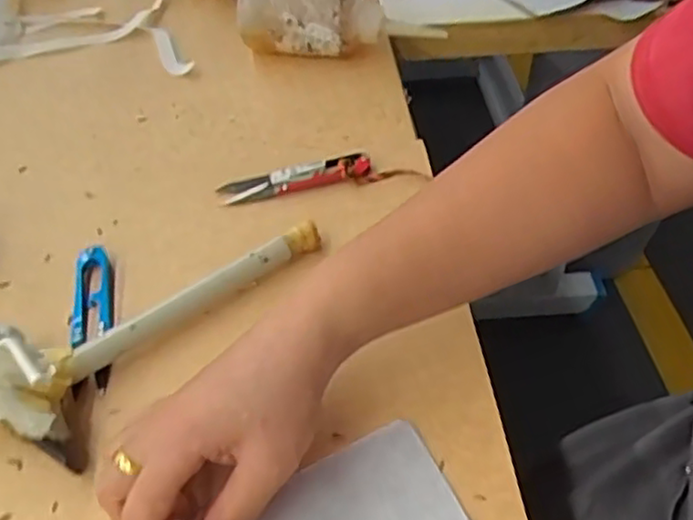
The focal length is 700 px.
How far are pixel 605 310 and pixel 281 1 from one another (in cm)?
37.0

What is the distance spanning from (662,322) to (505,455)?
291mm

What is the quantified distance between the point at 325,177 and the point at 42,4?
0.341 m

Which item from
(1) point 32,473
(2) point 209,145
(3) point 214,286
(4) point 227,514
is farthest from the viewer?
(2) point 209,145

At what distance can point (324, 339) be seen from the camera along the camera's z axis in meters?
0.314

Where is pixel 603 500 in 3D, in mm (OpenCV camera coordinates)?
(152, 142, 417)

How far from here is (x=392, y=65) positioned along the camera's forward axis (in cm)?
55.5

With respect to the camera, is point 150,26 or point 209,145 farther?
point 150,26

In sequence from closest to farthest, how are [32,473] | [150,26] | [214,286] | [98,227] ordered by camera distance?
1. [32,473]
2. [214,286]
3. [98,227]
4. [150,26]

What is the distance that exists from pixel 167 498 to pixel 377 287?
0.418 feet

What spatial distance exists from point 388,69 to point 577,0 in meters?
0.190

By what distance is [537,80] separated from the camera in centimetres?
99.8

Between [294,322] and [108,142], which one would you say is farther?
[108,142]

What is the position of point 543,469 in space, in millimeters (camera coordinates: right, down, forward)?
(137, 146, 492)

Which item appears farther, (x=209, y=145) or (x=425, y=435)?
(x=209, y=145)

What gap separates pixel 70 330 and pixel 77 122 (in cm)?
19.2

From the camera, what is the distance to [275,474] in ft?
0.988

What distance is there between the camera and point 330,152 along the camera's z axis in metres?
0.510

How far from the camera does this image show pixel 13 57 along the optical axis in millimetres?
572

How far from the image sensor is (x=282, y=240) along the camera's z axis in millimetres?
421

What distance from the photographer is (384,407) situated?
36.7 cm

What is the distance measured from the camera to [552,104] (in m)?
0.356

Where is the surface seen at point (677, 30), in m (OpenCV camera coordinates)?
(0.135, -0.093, 0.286)
